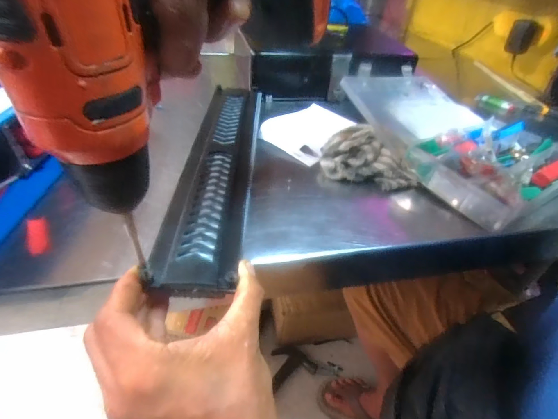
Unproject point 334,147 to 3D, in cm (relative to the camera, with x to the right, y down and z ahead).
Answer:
(7.1, -7.8, 41.0)

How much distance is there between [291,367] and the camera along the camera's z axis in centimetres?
89.2

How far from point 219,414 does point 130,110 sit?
15.8cm

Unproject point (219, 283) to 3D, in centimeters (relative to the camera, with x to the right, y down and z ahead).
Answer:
(-4.2, 5.2, 22.8)

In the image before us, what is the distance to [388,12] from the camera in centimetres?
119.7

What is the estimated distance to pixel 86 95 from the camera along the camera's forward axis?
0.118 metres

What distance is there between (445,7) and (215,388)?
3.897 ft

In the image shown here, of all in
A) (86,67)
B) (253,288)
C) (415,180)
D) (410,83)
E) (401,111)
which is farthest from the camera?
(401,111)

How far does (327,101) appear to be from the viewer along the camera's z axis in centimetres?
56.7

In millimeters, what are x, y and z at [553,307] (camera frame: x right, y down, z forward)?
(262, 94, 310)

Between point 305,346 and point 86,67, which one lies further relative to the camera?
point 305,346

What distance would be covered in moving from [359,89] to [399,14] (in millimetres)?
983

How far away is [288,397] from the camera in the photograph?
0.861m

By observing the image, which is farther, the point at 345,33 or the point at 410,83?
the point at 345,33

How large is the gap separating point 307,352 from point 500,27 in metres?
0.953

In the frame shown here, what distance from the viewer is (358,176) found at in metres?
0.370

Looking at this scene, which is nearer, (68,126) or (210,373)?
(68,126)

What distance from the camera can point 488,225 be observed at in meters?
0.325

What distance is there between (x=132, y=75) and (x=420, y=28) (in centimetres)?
117.8

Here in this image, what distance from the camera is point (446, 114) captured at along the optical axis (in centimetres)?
58.3

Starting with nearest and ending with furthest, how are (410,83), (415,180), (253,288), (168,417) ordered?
(168,417) < (253,288) < (415,180) < (410,83)

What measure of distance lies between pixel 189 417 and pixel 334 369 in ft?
2.776

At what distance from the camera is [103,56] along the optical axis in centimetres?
11.7
